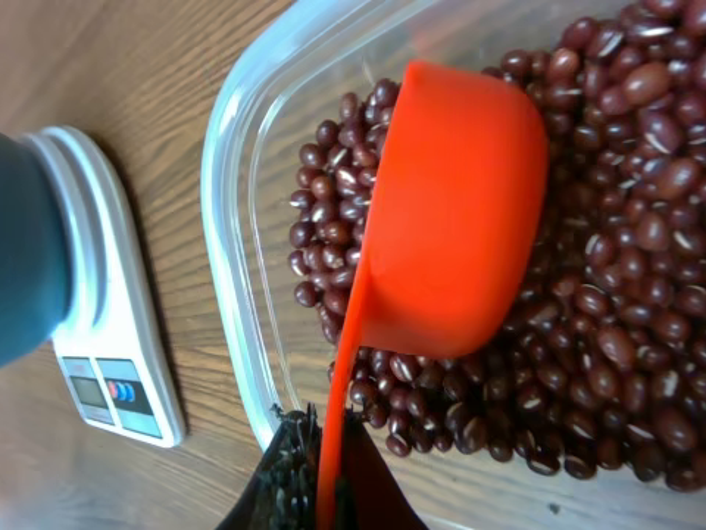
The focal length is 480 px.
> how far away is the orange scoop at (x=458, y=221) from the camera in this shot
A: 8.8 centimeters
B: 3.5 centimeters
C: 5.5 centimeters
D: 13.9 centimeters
A
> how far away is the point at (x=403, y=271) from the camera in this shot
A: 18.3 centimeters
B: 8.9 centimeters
B
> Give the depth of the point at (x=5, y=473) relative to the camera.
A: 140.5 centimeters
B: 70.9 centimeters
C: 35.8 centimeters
B
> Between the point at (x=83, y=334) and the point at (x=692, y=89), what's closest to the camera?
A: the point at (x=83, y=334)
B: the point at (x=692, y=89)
B
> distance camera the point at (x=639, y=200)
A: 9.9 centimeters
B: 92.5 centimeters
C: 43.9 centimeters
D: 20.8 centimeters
A
